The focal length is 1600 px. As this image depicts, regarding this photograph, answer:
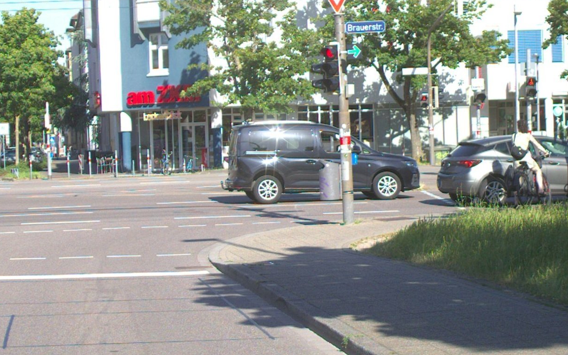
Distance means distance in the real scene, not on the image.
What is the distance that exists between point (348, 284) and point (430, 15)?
5456 centimetres

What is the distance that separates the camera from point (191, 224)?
29.3 metres

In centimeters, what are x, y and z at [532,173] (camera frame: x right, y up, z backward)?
(483, 8, -3098)

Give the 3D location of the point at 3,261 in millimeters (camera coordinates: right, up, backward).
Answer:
(-3954, -1171, -22414)

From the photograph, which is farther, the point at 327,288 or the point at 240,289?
the point at 240,289

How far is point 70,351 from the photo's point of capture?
487 inches

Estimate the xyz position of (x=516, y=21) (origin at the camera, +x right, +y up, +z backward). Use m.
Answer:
(11.48, 7.67, -78.91)

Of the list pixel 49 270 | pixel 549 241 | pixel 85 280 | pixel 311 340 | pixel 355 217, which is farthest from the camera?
pixel 355 217

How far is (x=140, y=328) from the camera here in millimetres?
13890

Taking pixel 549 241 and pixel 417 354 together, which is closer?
pixel 417 354

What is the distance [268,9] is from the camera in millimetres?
67305

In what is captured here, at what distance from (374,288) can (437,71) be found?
49.2 meters

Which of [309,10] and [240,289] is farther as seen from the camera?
[309,10]

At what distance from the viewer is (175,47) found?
76378 millimetres

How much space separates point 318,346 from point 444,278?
3.97 metres

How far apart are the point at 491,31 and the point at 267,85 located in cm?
1702

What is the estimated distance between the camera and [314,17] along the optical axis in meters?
76.5

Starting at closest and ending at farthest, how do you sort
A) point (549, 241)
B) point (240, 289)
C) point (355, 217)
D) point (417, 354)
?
point (417, 354)
point (549, 241)
point (240, 289)
point (355, 217)

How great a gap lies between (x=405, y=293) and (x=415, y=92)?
6388 centimetres

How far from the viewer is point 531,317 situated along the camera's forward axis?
12.5 meters

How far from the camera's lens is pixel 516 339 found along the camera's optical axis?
11.3m

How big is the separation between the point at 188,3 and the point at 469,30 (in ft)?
41.1

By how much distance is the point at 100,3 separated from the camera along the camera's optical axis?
79229 millimetres
